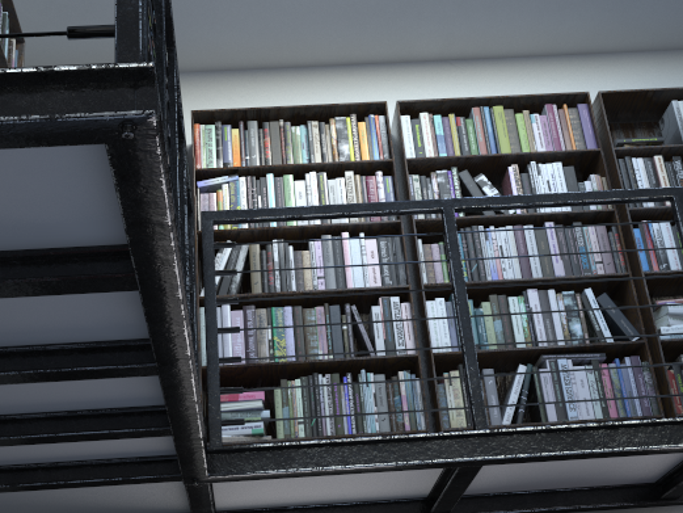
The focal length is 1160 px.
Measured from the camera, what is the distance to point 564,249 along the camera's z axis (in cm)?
486

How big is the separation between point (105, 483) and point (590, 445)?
154 centimetres

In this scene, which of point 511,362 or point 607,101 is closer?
point 511,362

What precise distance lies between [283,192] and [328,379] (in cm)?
83

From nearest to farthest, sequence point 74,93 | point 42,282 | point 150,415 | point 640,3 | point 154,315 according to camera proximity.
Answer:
point 74,93 → point 42,282 → point 154,315 → point 150,415 → point 640,3

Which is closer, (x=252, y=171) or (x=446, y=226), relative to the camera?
(x=446, y=226)

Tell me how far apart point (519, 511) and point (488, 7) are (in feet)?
6.99

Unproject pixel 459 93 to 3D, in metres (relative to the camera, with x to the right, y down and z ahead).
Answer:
(0.55, -0.76, 5.43)

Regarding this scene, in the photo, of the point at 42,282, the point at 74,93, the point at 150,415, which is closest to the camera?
the point at 74,93

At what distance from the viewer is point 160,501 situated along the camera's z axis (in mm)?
4303

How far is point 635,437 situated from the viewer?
12.7 ft

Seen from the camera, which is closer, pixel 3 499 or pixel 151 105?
pixel 151 105

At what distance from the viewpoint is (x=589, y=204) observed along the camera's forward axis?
4213mm

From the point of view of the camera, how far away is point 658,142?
5091 mm

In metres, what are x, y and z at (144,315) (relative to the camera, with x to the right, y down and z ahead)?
(-0.40, 0.12, 2.38)

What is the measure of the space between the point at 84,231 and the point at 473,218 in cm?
288

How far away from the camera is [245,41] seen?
5189 mm

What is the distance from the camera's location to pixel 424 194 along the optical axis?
4.90 metres

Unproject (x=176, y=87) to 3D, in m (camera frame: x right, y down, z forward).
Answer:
(-0.43, -0.44, 3.00)

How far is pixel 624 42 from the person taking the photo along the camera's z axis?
216 inches

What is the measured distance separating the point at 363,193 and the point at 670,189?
1278 millimetres

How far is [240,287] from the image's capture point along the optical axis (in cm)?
482

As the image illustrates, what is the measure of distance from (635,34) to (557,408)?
1910 millimetres
